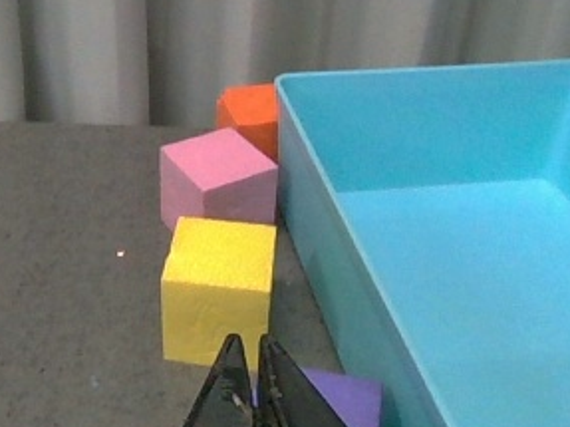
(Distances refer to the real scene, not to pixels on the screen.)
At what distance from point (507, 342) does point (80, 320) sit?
0.257m

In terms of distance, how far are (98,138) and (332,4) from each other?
0.236 metres

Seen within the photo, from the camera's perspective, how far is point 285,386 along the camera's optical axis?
0.089 m

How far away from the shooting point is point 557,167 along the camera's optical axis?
0.644 m

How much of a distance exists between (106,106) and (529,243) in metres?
0.358

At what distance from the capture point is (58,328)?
470mm

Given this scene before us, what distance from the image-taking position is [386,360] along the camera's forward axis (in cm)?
37.6

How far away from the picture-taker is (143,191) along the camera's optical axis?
1.974 ft

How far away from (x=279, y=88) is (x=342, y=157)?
0.089 m

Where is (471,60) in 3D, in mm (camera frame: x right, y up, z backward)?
(167, 140, -745)

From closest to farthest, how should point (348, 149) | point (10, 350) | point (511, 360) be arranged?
point (10, 350)
point (511, 360)
point (348, 149)

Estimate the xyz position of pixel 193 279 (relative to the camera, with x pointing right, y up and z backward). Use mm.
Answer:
(-49, -35, -419)

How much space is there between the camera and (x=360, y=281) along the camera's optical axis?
0.405 metres

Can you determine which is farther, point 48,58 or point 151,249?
point 48,58

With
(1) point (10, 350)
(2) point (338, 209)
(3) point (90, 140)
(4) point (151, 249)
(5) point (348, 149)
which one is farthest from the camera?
(3) point (90, 140)

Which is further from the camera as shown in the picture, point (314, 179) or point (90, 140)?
point (90, 140)

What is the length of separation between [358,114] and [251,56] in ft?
0.447

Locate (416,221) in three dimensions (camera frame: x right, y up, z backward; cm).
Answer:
(9.3, -0.5, -59.6)

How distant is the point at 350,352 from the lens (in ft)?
1.449

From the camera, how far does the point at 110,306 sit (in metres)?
0.492

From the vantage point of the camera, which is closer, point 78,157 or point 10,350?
point 10,350

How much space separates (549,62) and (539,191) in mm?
101

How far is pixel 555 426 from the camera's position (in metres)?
0.450
